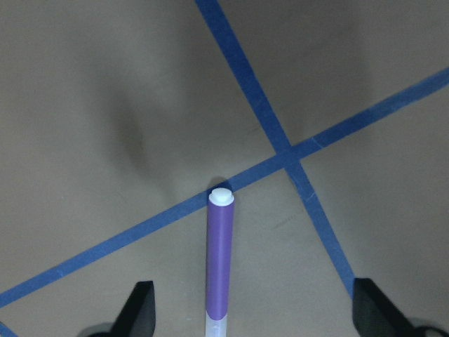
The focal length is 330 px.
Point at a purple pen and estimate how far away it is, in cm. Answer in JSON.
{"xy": [220, 205], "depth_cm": 19.1}
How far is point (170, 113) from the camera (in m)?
0.182
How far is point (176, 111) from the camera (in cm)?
18.2
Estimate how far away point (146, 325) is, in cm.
13.2
